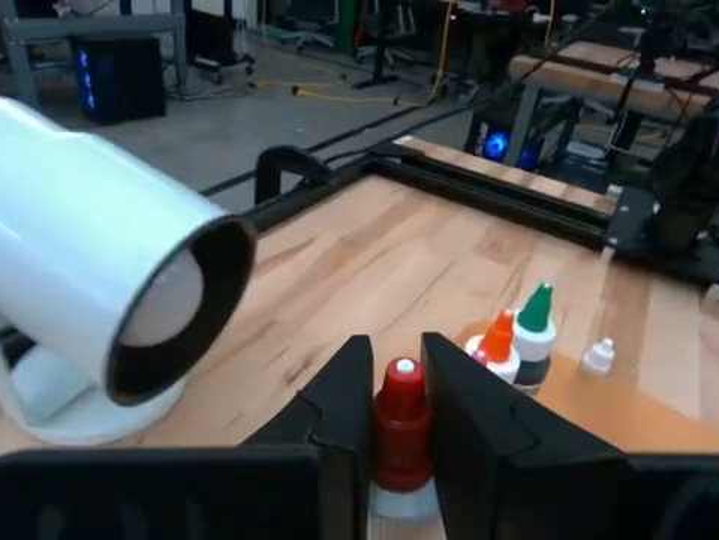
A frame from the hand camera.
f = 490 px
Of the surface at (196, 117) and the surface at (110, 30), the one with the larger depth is the surface at (196, 117).
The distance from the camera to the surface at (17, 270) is 0.7 feet.
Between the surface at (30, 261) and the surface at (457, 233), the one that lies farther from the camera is the surface at (457, 233).
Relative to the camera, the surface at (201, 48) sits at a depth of 11.6 feet.
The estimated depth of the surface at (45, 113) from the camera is 9.6 feet.
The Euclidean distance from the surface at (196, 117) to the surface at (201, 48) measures 2.0 feet.
